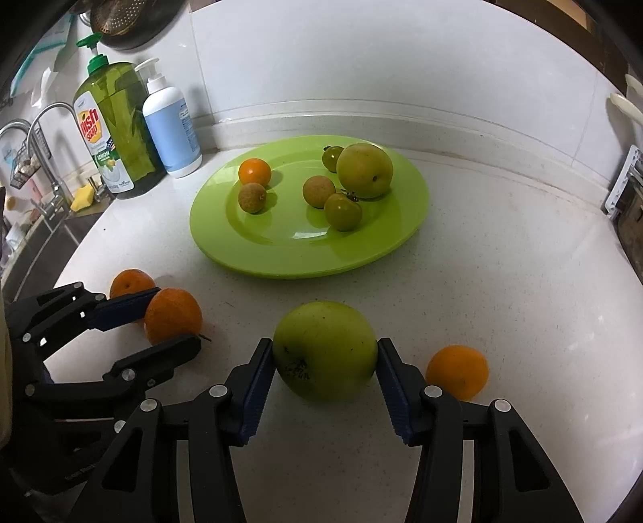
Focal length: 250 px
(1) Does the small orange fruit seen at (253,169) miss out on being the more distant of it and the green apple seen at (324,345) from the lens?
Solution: no
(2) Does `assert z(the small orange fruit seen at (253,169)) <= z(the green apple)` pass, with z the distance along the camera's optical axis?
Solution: no
